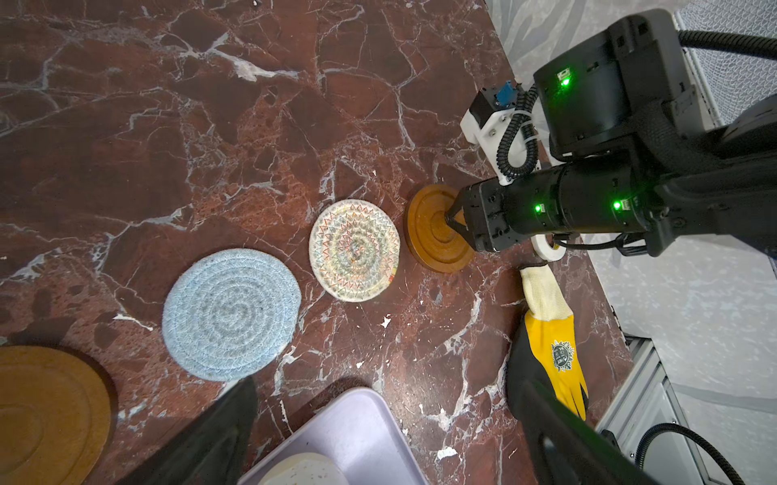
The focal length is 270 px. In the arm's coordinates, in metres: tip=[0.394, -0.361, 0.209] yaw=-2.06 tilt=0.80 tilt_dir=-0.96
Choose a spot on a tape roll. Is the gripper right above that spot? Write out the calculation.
Tape roll: pixel (548, 253)
Where the gripper would land: (299, 343)
Error right in the image: about 0.366 m
Error up in the image: about 0.108 m
Image right, in the arm's axes = (cos(yaw), sin(yaw)) = (cos(-2.06), sin(-2.06)) = (-0.470, -0.883)
Image up, in the arm's axes = (-sin(yaw), cos(yaw)) = (0.883, -0.470)
Move = error right * image right + error up * image up = 0.366 * (-0.470, -0.883) + 0.108 * (0.883, -0.470) = (-0.077, -0.374) m
Goal = tip + move = (0.394, -0.361) + (-0.077, -0.374) = (0.317, -0.735) m
Distance to move = sqrt((-0.077)^2 + (-0.374)^2) = 0.382 m
Lined up (within 0.02 m)? 0.382 >= 0.02, so no
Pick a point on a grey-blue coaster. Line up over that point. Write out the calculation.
Grey-blue coaster: pixel (233, 300)
Where the gripper would land: (299, 343)
Error right in the image: about -0.061 m
Error up in the image: about 0.038 m
Image right, in the arm's axes = (cos(yaw), sin(yaw)) = (cos(-2.06), sin(-2.06)) = (-0.470, -0.883)
Image up, in the arm's axes = (-sin(yaw), cos(yaw)) = (0.883, -0.470)
Move = error right * image right + error up * image up = -0.061 * (-0.470, -0.883) + 0.038 * (0.883, -0.470) = (0.062, 0.036) m
Goal = tip + move = (0.394, -0.361) + (0.062, 0.036) = (0.456, -0.325) m
Distance to move = sqrt(0.062^2 + 0.036^2) = 0.072 m
Lined up to begin with (within 0.02 m)? 0.072 >= 0.02, so no
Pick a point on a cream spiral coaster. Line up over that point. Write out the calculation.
Cream spiral coaster: pixel (354, 236)
Where the gripper would land: (299, 343)
Error right in the image: about 0.051 m
Error up in the image: about 0.103 m
Image right, in the arm's axes = (cos(yaw), sin(yaw)) = (cos(-2.06), sin(-2.06)) = (-0.470, -0.883)
Image up, in the arm's axes = (-sin(yaw), cos(yaw)) = (0.883, -0.470)
Move = error right * image right + error up * image up = 0.051 * (-0.470, -0.883) + 0.103 * (0.883, -0.470) = (0.067, -0.093) m
Goal = tip + move = (0.394, -0.361) + (0.067, -0.093) = (0.461, -0.454) m
Distance to move = sqrt(0.067^2 + (-0.093)^2) = 0.115 m
Lined up to begin with (within 0.02 m)? 0.115 >= 0.02, so no
